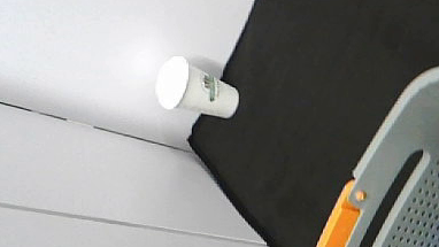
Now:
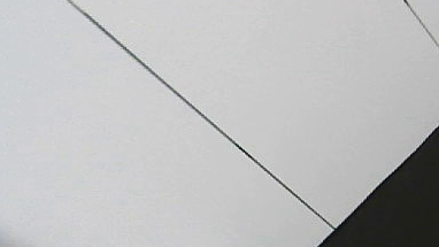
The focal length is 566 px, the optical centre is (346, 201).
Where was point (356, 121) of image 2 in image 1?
out of view
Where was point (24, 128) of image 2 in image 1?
out of view
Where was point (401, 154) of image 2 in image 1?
out of view
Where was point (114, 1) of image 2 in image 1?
out of view
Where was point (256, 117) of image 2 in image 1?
out of view
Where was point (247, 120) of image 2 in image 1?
out of view
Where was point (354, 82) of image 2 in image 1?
out of view
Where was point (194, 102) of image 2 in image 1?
out of view
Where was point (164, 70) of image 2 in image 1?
out of view
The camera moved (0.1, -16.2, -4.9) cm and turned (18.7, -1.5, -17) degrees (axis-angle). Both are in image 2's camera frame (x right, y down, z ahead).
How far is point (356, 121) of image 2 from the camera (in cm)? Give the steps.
In image 1: out of view, so can't triangulate
Depth ≈ 109.2 cm
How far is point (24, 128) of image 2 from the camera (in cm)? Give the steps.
In image 1: out of view, so can't triangulate
Depth ≈ 89.6 cm
